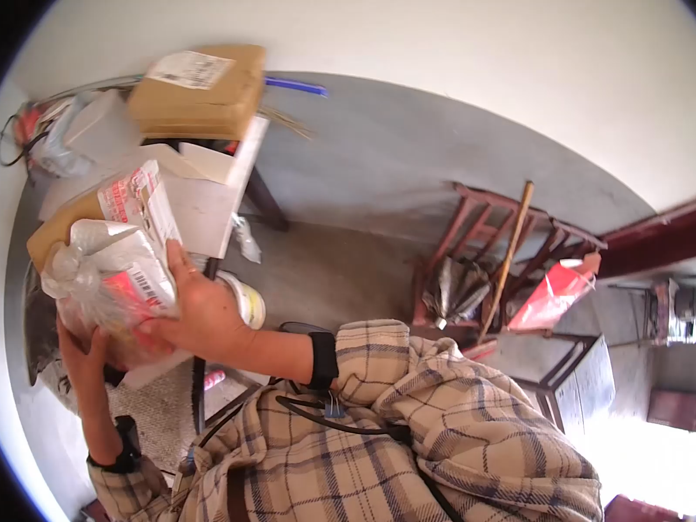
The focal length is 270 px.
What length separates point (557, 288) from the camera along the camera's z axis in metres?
0.756

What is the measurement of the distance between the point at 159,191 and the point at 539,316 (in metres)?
1.233

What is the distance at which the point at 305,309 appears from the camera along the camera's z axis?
1.293m

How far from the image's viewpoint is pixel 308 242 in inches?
53.15

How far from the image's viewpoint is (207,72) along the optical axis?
30.4cm

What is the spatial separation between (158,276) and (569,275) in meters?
1.069

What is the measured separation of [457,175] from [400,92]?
328 mm

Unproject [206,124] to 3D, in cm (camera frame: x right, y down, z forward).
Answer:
(-22.6, -21.3, 34.1)

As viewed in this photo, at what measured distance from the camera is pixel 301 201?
1.129 meters

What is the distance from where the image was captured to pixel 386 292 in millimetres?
1276

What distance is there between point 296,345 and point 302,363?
20mm

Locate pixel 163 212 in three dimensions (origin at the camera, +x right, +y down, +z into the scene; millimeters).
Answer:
(-226, -59, 268)

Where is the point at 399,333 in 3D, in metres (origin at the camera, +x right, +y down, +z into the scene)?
(0.054, 0.077, 0.276)

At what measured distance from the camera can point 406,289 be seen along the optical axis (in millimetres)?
1283

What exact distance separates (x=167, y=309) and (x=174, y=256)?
2.30 inches

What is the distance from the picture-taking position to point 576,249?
782 mm

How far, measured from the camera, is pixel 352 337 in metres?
0.271

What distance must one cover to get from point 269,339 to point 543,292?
95.0 cm
